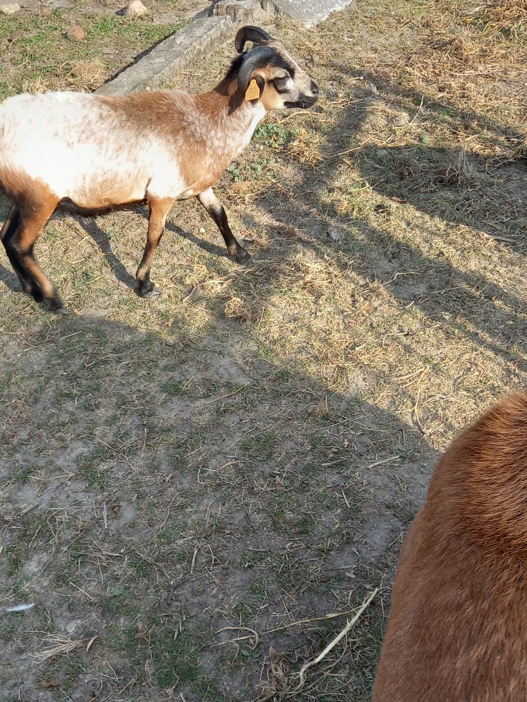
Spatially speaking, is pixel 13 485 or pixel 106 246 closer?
pixel 13 485

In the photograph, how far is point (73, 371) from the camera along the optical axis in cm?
418

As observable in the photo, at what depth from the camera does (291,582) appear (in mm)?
3144

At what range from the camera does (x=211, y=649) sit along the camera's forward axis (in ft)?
9.58

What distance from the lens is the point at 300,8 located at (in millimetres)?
7597

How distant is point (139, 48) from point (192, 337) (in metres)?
3.90

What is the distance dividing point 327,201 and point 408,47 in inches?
99.7

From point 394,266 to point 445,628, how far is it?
10.6 ft

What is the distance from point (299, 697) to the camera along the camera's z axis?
9.07 ft

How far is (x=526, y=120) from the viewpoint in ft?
19.7

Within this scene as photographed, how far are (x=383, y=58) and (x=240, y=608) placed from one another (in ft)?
17.4

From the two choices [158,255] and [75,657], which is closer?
[75,657]

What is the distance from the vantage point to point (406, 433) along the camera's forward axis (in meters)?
3.73

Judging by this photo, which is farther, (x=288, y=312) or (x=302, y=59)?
(x=302, y=59)

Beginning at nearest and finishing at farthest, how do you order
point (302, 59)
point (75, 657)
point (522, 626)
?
point (522, 626) → point (75, 657) → point (302, 59)

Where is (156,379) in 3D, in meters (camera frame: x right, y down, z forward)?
(-0.54, 0.15, 4.11)

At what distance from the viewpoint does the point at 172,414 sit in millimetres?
3900

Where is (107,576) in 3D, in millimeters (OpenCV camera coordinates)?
(-632, 913, 3200)

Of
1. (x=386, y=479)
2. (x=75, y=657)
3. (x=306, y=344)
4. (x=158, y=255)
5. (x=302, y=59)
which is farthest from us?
(x=302, y=59)

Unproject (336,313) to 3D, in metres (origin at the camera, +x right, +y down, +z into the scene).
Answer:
(0.39, -0.19, 4.46)

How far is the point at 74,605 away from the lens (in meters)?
3.10

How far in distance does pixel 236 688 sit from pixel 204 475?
3.42 ft

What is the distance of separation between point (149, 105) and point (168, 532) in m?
2.43
